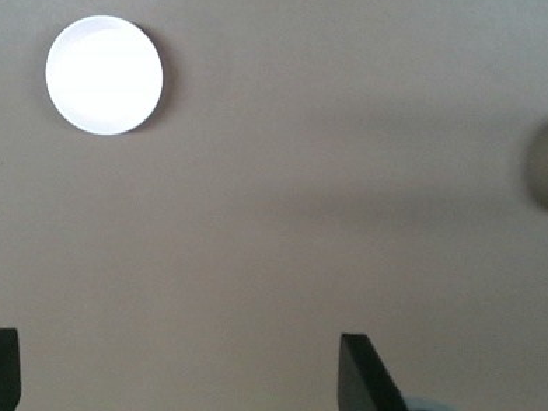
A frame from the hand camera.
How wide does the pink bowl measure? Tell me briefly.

About 12.2 centimetres.

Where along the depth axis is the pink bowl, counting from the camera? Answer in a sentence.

I'd say 59.0 centimetres.

